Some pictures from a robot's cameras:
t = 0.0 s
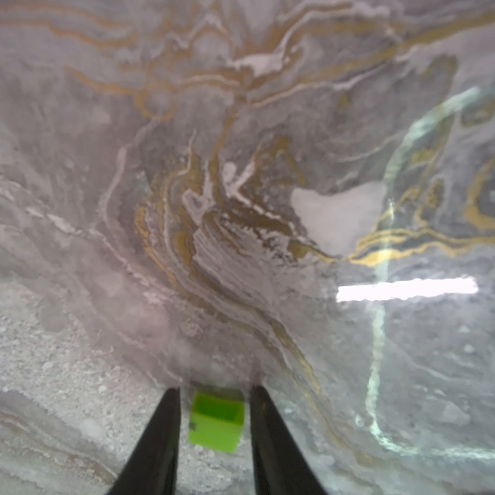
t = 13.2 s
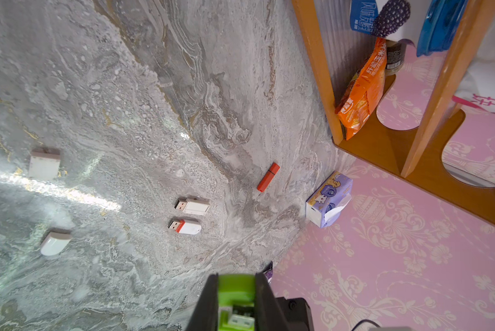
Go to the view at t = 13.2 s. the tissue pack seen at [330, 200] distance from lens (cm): 53.3
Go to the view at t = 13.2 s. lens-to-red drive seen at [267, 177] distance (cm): 35.0
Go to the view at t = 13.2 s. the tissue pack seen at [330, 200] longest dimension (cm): 16.0
